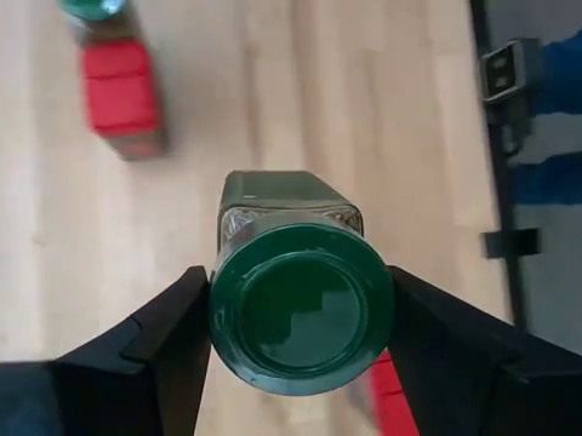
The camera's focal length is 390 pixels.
<question>the spot at pixel <11, 316> further from lens than the spot at pixel <448, 138>
(yes/no)</question>
<answer>no</answer>
<question>the spot at pixel <203, 198> further from lens than the spot at pixel <462, 63>
(yes/no)</question>
<answer>no</answer>
<question>the spot at pixel <443, 279> further from lens than the spot at pixel <146, 275>
(yes/no)</question>
<answer>yes</answer>
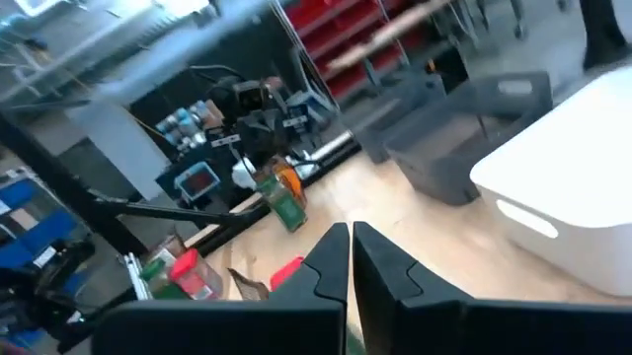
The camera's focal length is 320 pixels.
<question>the spot at pixel <590, 51> further from lens than the spot at pixel <513, 119>
(yes/no)</question>
<answer>yes</answer>
<question>the spot at pixel <158, 110> further from lens than the spot at pixel <566, 24>
(yes/no)</question>
<answer>yes</answer>
<question>the spot at pixel <114, 140> further from lens than the spot at pixel <475, 126>
(yes/no)</question>
<answer>yes</answer>
